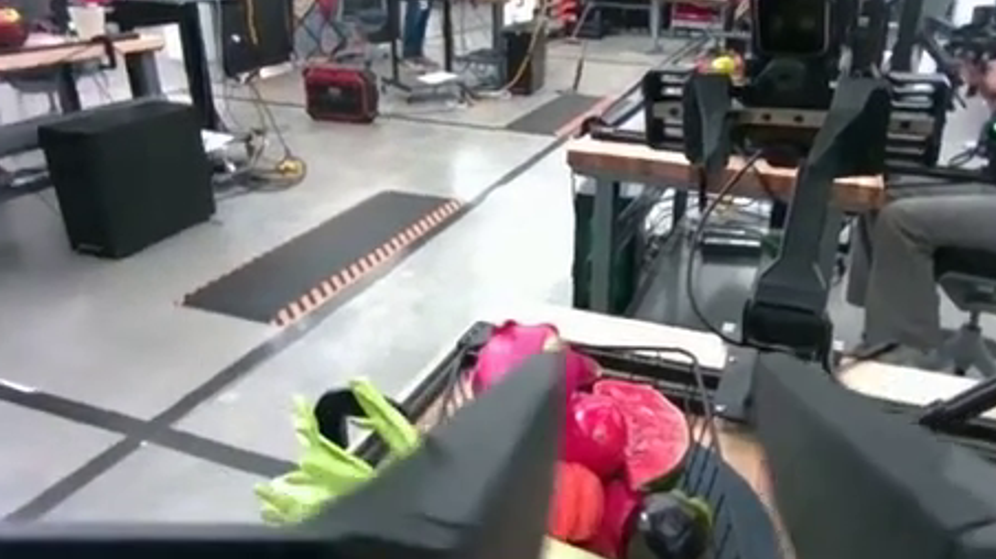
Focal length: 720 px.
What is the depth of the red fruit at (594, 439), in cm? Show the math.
True span ≈ 5.6 cm
Endpoints: (592, 468), (599, 396)
Span in the image = √((599 − 592)² + (468 − 396)²) = 72 px
Depth = focal length × true span / span in the image = 720 × 5.6 / 72 = 56.0 cm
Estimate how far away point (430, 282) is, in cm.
298.8
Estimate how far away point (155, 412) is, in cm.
212.1
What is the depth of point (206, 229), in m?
3.409
